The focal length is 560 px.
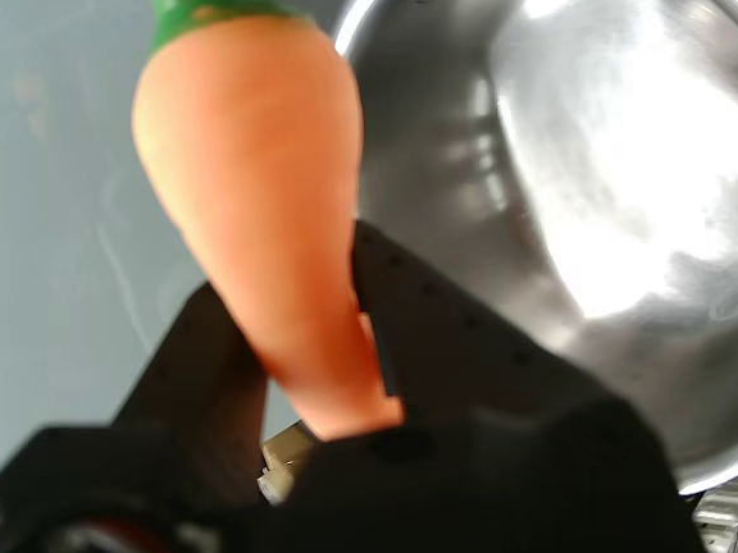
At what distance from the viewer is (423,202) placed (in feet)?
0.864

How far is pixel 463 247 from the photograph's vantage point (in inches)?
10.70

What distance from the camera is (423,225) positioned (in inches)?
10.41

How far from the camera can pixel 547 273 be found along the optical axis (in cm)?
27.5

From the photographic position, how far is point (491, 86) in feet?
0.837

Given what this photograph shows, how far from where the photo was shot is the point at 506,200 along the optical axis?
275 millimetres

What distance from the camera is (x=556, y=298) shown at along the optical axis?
0.273m

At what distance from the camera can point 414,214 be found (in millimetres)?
262
